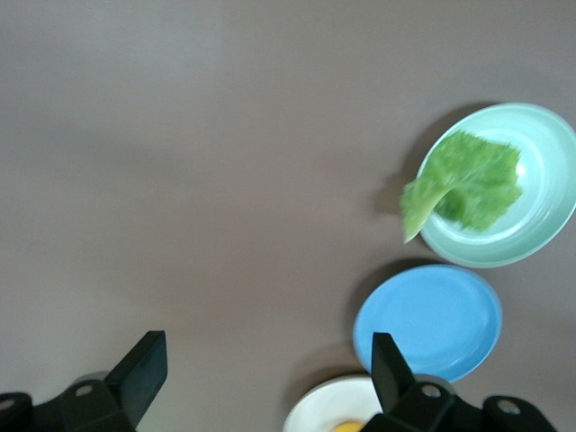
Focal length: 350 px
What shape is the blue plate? Round
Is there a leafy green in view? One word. Yes
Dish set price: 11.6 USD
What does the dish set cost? 11.6 USD
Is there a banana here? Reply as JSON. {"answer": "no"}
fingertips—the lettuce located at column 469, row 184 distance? approximately 35.0 centimetres
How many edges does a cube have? A cube has 12 edges.
